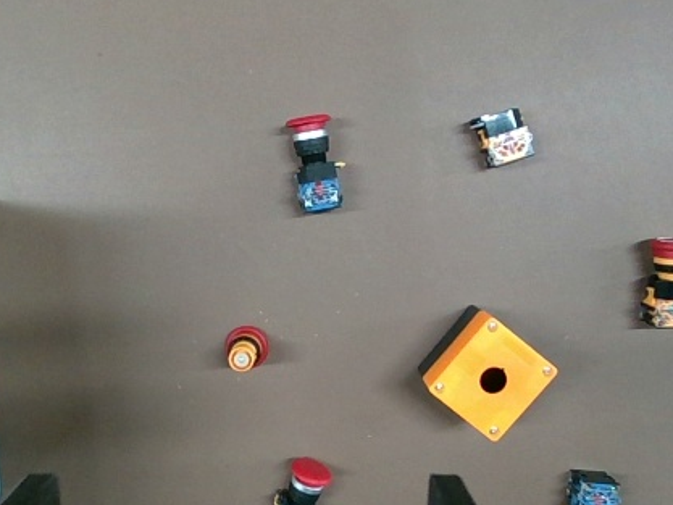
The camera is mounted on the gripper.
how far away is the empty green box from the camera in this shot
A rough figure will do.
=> empty green box not visible
please estimate depth for pixel (505,58)
A rough figure will do.
=> about 0.54 meters
